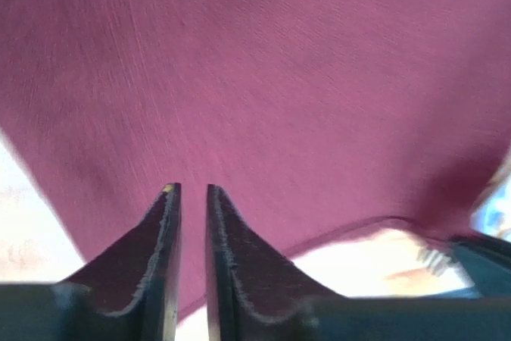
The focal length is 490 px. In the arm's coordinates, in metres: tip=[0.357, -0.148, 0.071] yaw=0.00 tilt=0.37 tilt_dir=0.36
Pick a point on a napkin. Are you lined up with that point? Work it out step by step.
Napkin: at (250, 50)
Where the gripper would land: (138, 74)
Offset right in the image ≈ 0.048 m
Offset up in the image ≈ 0.001 m
Image right, in the arm's axes = (cos(yaw), sin(yaw)) = (cos(0.00), sin(0.00)) = (1.000, 0.000)
Image up, in the arm's axes = (-sin(yaw), cos(yaw)) = (0.000, 1.000)
Move = offset right × image right + offset up × image up = 0.048 × (1.000, 0.000) + 0.001 × (0.000, 1.000) = (0.048, 0.001) m
Goal = tip + move = (0.357, -0.148) + (0.048, 0.001) = (0.405, -0.147) m
Length of the move = √(0.048² + 0.001²) = 0.048 m
Lined up (within 0.02 m)? 0.048 ≥ 0.02, so no
